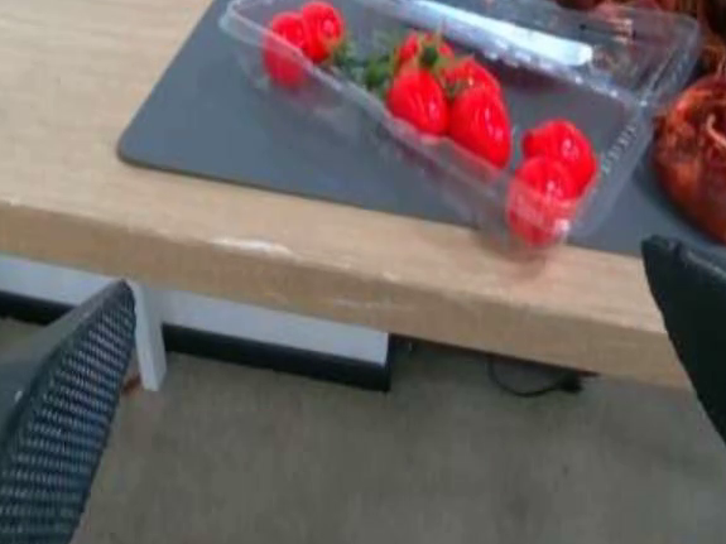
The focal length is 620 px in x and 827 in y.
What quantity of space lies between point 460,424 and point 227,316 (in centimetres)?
45.3

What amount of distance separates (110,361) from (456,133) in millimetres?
193

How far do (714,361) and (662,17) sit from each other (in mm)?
301

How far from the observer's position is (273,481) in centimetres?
102.6

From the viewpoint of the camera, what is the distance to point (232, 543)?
95.2 centimetres

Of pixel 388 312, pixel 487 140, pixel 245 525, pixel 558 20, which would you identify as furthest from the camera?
pixel 245 525

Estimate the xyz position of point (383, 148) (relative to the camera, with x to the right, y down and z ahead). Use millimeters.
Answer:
(9, -39, 261)

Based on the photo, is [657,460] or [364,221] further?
[657,460]

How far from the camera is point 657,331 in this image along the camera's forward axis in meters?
0.230

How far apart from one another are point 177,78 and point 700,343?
276mm

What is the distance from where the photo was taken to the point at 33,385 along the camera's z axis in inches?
3.53

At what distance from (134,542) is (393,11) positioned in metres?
0.814

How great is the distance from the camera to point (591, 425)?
1183 mm

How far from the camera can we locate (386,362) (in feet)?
3.767

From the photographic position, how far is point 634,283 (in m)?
0.245

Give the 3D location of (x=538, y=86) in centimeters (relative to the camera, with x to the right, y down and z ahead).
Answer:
(8.5, -6.8, 29.9)

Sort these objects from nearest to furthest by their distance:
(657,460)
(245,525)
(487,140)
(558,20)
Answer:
(487,140), (558,20), (245,525), (657,460)

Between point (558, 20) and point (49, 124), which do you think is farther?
point (558, 20)

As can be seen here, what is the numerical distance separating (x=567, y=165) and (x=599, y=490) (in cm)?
95.1

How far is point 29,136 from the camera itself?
27.0cm

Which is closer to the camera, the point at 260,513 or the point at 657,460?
the point at 260,513

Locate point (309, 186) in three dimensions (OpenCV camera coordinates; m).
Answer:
(-0.023, -0.028, 0.265)

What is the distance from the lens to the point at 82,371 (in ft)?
0.332
